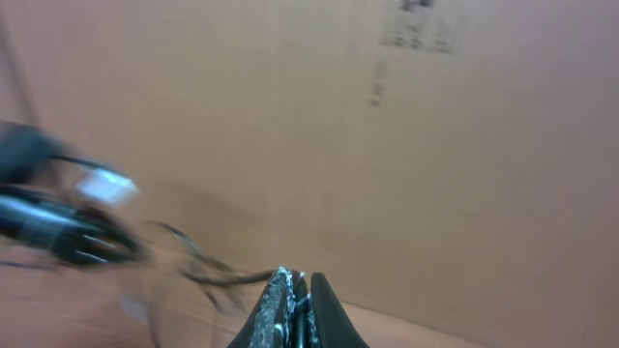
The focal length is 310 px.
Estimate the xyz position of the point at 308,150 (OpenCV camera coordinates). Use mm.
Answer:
(3, -44, 625)

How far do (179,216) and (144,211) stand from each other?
0.120 metres

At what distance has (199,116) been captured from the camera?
66.9 cm

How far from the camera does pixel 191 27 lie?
579 millimetres

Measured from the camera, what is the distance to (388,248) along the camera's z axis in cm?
67.9

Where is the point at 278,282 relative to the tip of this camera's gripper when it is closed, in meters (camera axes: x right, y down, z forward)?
(-0.007, -0.006, -0.014)

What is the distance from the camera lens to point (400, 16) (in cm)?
45.9

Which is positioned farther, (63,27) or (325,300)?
(63,27)

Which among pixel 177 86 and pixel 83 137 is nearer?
pixel 177 86

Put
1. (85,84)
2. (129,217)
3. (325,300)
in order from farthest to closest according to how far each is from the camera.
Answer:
(129,217), (85,84), (325,300)

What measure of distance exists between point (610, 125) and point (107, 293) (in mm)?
1064

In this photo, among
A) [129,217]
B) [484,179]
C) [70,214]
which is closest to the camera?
[70,214]

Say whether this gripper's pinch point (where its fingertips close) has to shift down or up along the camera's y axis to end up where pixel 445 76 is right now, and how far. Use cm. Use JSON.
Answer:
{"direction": "up", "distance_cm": 18.2}

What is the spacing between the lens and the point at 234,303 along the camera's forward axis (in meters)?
0.778

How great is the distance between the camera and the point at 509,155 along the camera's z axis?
50.9 cm

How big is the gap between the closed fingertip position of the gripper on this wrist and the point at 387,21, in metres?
0.471

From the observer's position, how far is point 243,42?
0.559 m

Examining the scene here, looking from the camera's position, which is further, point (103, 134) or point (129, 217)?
point (129, 217)

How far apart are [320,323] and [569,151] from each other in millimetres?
579

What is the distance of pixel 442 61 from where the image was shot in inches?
18.54

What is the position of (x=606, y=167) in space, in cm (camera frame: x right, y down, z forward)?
(45.6, -0.7, 47.2)

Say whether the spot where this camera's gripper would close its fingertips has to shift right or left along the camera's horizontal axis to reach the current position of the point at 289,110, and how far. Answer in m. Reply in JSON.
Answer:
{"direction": "left", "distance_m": 0.032}

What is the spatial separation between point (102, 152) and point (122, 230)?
0.493 metres

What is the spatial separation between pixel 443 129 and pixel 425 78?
0.091 metres

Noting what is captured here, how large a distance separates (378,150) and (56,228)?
0.490 m

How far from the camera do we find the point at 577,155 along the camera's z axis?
1.562 feet

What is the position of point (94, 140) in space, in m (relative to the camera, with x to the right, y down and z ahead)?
(-0.550, -0.082, 0.806)
